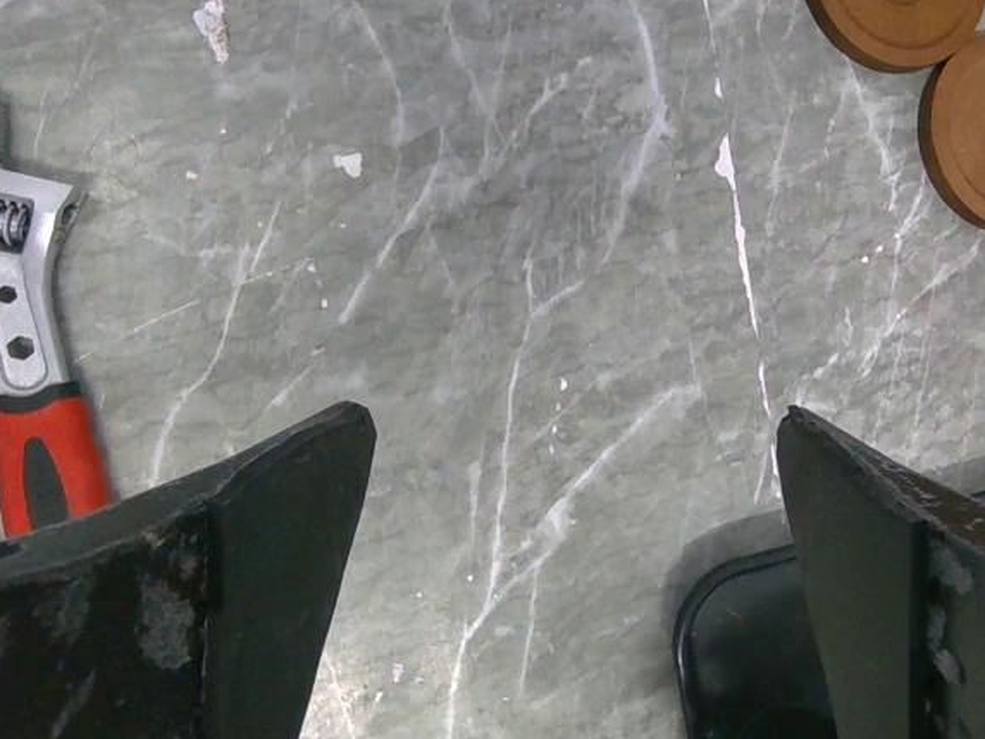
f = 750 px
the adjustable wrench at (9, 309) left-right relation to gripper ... left
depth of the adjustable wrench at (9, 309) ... 28.1 cm
